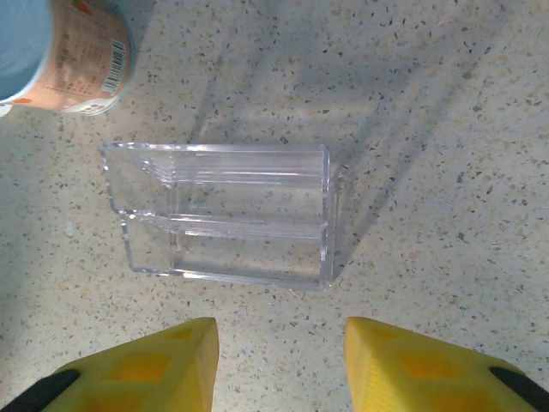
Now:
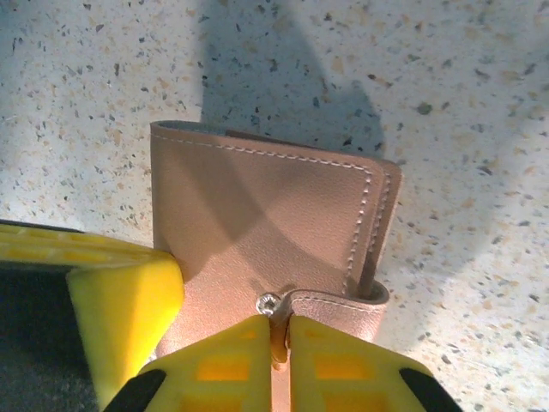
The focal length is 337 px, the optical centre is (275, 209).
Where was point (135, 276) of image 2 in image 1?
out of view
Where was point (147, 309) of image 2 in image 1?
out of view
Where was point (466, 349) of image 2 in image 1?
out of view
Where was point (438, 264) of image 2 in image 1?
out of view
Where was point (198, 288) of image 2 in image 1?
out of view
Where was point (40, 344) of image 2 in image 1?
out of view
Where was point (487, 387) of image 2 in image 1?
out of view
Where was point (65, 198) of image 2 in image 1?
out of view
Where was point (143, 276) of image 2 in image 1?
out of view
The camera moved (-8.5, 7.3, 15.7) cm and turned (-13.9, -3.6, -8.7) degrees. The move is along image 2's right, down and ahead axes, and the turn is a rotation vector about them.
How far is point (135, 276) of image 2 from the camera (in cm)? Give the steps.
In image 1: out of view, so can't triangulate
Depth ≈ 8.4 cm
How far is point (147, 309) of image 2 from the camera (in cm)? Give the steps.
In image 1: out of view, so can't triangulate
Depth ≈ 8.8 cm
